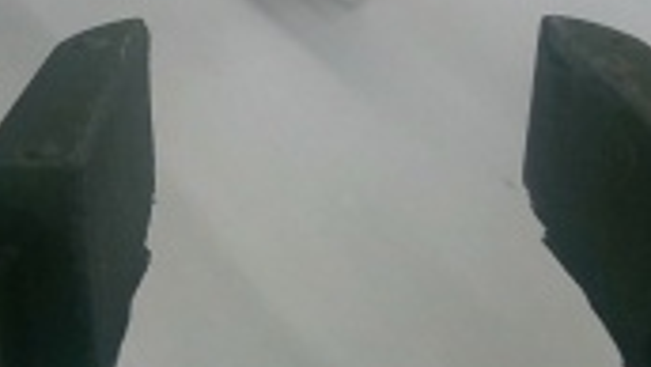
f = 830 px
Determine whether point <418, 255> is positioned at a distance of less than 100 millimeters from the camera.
No
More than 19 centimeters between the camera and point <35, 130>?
No
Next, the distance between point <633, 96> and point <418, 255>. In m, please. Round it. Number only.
0.11
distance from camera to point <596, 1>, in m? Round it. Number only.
0.23
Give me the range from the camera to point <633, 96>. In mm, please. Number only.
85
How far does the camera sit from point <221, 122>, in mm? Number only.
209
